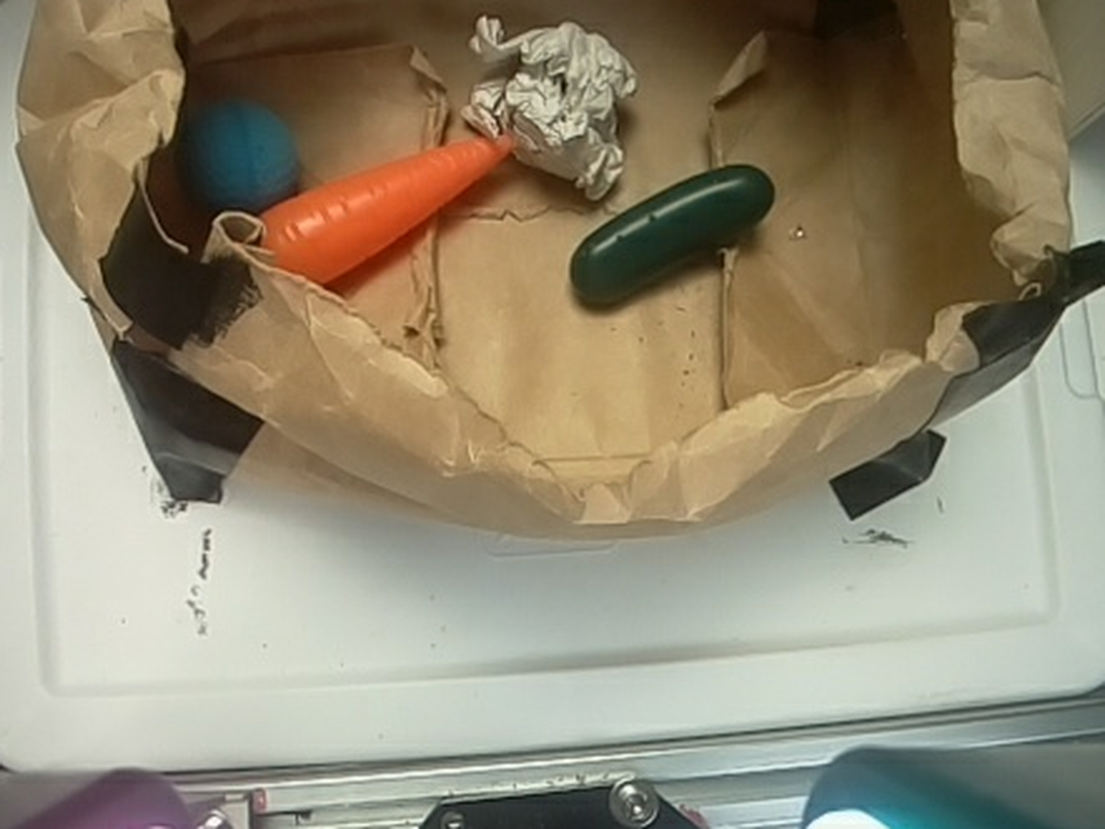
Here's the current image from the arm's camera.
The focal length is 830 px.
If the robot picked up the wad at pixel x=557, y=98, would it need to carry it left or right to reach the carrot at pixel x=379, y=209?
Left.

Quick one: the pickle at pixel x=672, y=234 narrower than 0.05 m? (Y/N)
Y.

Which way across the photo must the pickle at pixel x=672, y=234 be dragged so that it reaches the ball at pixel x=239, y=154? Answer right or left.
Left.

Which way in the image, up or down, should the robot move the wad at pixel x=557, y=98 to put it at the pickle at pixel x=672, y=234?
Down.

